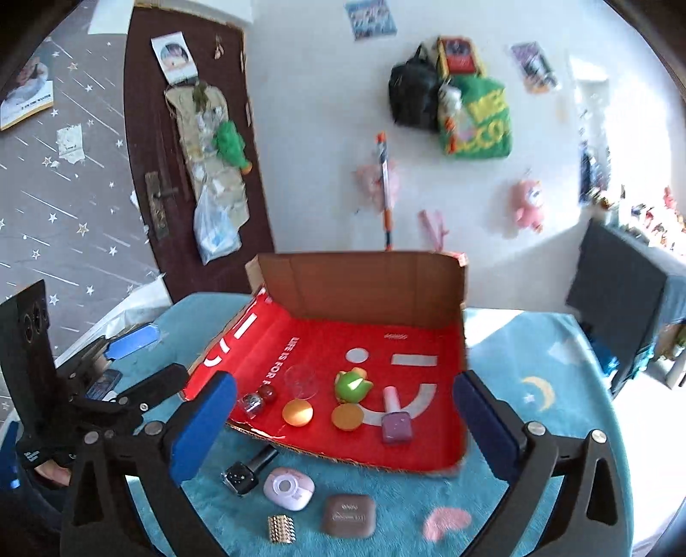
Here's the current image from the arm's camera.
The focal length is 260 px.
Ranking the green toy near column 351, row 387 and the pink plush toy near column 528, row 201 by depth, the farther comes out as the pink plush toy.
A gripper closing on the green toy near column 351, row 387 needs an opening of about 4.3 centimeters.
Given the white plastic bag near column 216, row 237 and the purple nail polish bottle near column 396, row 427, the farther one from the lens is the white plastic bag.
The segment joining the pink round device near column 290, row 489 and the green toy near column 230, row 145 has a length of 119.6 centimeters.
